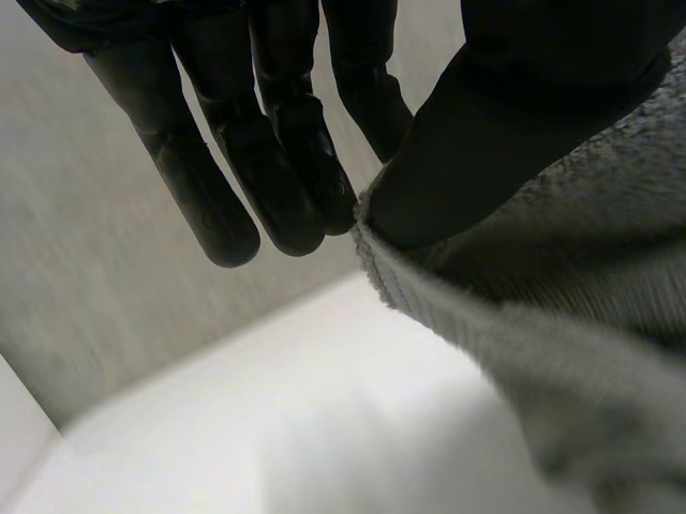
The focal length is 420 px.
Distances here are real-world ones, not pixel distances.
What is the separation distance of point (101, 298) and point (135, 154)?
0.204 metres

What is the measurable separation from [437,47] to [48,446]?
0.786 metres

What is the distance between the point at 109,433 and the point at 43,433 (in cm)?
11.4

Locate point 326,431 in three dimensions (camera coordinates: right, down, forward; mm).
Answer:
(-15, 150, 369)

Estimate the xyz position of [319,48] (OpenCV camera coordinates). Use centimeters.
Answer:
(-3.5, -30.7, 60.5)

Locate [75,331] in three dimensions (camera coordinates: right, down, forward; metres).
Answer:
(-0.372, 0.099, 0.579)

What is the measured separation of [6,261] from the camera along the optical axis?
0.546 meters

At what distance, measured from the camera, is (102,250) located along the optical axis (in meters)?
0.572

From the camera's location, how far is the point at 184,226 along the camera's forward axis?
0.595 metres

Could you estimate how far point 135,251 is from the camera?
583 millimetres

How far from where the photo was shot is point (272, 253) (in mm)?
633

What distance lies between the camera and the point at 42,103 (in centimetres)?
52.8

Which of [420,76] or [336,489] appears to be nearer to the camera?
[336,489]

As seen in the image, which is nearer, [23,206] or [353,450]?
[353,450]

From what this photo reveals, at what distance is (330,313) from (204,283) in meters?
0.194

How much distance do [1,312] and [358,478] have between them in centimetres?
53.1

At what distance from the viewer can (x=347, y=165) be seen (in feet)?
2.111

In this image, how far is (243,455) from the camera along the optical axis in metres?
0.380

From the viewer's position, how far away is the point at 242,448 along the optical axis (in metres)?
0.390

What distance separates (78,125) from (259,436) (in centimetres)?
45.7

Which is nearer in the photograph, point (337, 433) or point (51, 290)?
point (337, 433)
